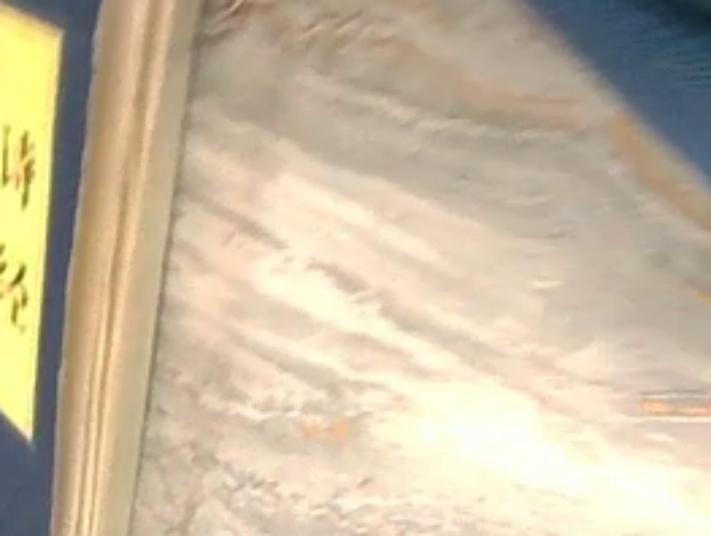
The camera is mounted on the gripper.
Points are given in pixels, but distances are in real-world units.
Say how far the spot at (404, 109) is from the spot at (579, 85).
approximately 3.5cm
Range to the spot at (579, 85)?
approximately 17.8cm
From where this photo was taken, how far away is the spot at (404, 109)?
approximately 19.7cm
Tell me how far into the scene the spot at (44, 369) sits, measured from the camera.
approximately 23.0cm
Guess how far the spot at (101, 212) is from the lens.
approximately 21.6cm
